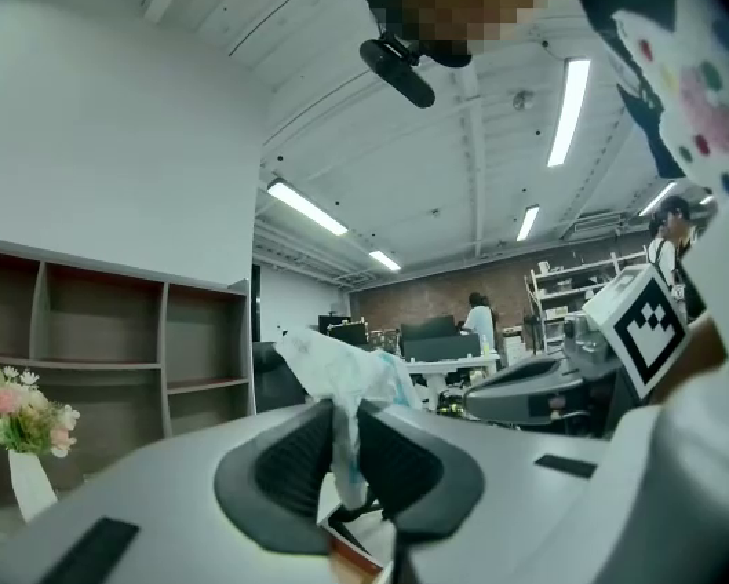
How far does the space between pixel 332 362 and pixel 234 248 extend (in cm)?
82.2

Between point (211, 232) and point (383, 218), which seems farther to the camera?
point (383, 218)

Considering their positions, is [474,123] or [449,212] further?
[449,212]

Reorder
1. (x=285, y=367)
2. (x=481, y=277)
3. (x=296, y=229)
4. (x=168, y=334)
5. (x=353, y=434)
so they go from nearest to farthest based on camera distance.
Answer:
(x=353, y=434), (x=168, y=334), (x=285, y=367), (x=296, y=229), (x=481, y=277)

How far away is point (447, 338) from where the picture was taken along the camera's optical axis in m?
2.177

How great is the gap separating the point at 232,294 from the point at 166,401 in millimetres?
359

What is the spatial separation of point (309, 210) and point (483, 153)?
75.09 inches

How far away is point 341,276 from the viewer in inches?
200.45

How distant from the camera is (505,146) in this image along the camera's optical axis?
1.873 m

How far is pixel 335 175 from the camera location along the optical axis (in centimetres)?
223.7

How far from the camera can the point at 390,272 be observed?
5230mm

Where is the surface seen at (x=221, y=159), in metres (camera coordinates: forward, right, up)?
(0.695, -0.612, 0.599)

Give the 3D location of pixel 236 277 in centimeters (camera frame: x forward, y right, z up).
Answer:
(70.9, -49.3, 5.9)

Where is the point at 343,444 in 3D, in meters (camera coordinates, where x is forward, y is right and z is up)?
(0.094, -0.009, -0.081)

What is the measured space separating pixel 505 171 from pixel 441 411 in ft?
9.699

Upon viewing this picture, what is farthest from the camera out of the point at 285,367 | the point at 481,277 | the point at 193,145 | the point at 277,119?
the point at 481,277

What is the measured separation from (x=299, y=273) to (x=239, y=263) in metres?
4.269

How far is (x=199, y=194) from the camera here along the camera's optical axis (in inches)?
23.46

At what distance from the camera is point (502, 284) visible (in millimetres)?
4429

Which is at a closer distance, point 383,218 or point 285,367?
point 285,367

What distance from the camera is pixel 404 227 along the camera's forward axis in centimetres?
362.4

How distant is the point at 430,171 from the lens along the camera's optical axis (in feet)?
7.568

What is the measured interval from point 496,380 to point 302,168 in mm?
2499
